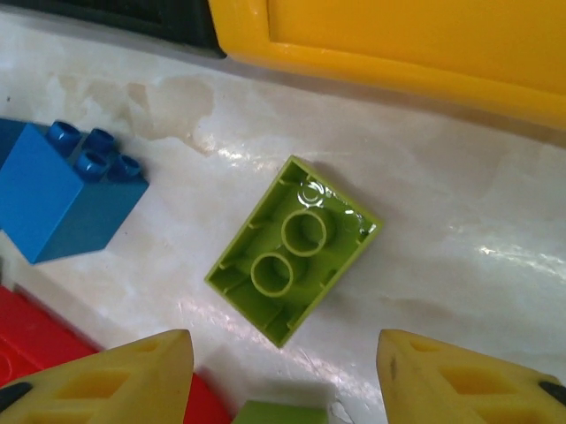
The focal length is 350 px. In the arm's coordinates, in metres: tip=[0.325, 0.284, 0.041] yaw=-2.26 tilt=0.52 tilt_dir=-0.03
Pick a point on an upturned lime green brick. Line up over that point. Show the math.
Upturned lime green brick: at (292, 250)
Where the gripper would land: (294, 335)
Offset right in the image ≈ -0.001 m
Offset up in the image ≈ 0.024 m
Image right, in the arm's axes = (cos(yaw), sin(yaw)) = (cos(-2.26), sin(-2.26)) = (-0.636, -0.772)
Image up, in the arm's axes = (-sin(yaw), cos(yaw)) = (0.772, -0.636)
Move = offset right * image right + offset up * image up = -0.001 * (-0.636, -0.772) + 0.024 * (0.772, -0.636) = (0.019, -0.014) m
Goal = tip + move = (0.325, 0.284) + (0.019, -0.014) = (0.344, 0.270) m
Distance to move = sqrt(0.019^2 + (-0.014)^2) = 0.024 m
Lined up to begin with (within 0.02 m)? 0.024 >= 0.02, so no
